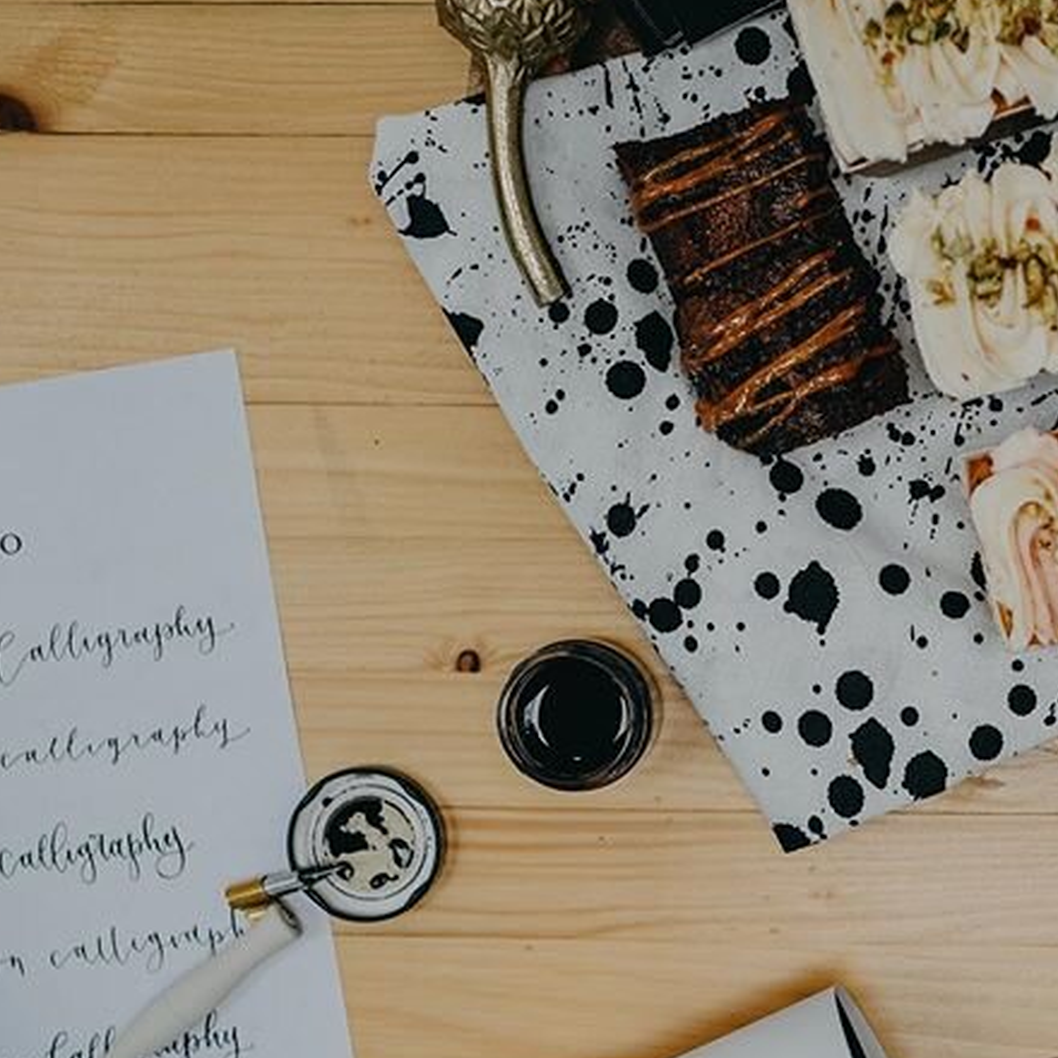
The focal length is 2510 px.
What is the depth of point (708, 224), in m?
0.689
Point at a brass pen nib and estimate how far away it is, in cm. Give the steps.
Location: (275, 888)
Edge pixels: (224, 900), (340, 866)
Size in the image = √((340 − 224)² + (900 − 866)²) = 121 px
True size ≈ 3.3 cm
Depth = focal length × true size / size in the image = 2510 × 3.3 / 121 = 68.5 cm
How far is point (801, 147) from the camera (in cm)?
69.1
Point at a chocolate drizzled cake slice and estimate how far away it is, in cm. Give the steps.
Location: (765, 280)
Edge pixels: (703, 123), (825, 436)
Size in the image = √((825 − 703)² + (436 − 123)²) = 336 px
True size ≈ 9.2 cm
Depth = focal length × true size / size in the image = 2510 × 9.2 / 336 = 68.7 cm
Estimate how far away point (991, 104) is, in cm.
68.6
